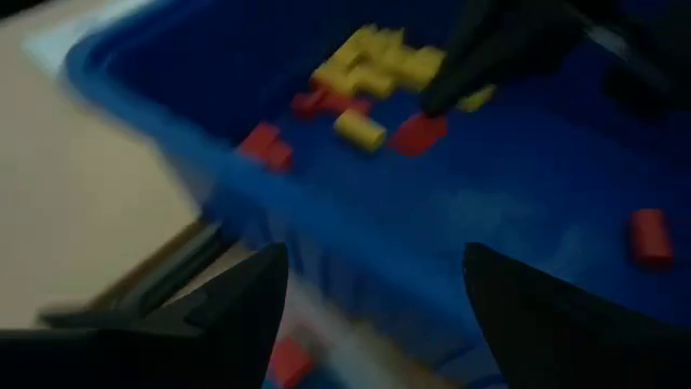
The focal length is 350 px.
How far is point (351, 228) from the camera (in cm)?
17.8
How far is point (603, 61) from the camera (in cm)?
40.7
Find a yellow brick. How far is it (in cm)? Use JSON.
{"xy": [358, 129], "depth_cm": 45.6}
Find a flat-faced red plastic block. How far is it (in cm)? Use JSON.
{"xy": [651, 243], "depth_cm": 36.6}
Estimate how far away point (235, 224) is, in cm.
34.5
